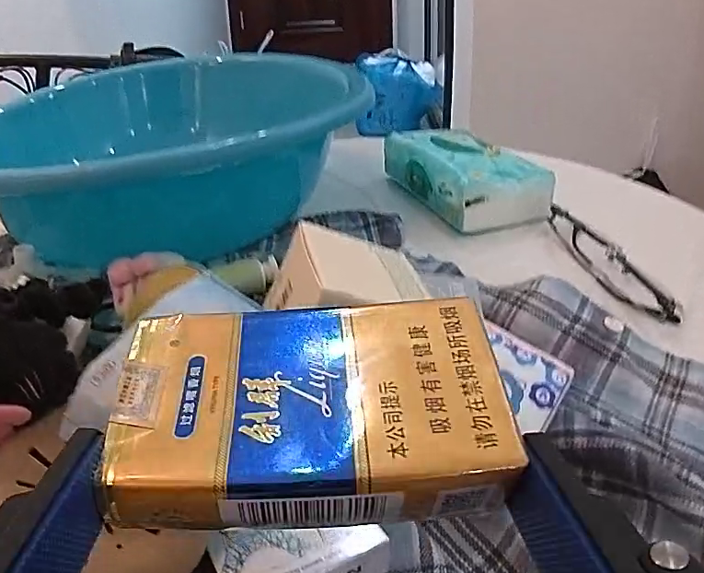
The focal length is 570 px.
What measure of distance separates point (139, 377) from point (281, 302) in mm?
117

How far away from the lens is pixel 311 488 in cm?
9.9

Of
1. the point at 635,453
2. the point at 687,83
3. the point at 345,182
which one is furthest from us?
the point at 687,83

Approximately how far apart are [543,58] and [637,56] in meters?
0.304

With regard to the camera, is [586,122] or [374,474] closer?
[374,474]

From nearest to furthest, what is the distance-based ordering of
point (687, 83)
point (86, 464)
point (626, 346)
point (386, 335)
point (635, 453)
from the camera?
point (86, 464), point (386, 335), point (635, 453), point (626, 346), point (687, 83)

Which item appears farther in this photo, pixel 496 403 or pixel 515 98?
pixel 515 98

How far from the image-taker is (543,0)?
1.356 m

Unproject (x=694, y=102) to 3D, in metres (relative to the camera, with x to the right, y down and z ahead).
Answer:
(1.089, -0.568, 1.482)

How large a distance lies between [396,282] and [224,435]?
0.131m

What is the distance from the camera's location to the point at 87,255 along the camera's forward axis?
0.323 meters

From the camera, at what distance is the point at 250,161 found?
12.49 inches

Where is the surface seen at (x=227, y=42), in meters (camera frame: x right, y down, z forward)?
(-0.838, -1.691, 3.607)

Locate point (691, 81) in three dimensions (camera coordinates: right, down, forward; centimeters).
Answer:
(106.5, -62.4, 144.5)

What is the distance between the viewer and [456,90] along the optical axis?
167.7cm

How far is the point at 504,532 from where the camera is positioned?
195mm

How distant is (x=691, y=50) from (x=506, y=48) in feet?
2.012

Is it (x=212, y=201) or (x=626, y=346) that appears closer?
(x=626, y=346)

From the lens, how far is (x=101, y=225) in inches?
11.98

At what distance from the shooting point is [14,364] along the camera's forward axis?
167 millimetres

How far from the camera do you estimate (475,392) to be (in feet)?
0.377

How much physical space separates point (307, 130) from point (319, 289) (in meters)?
0.148

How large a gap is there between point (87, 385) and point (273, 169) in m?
0.210
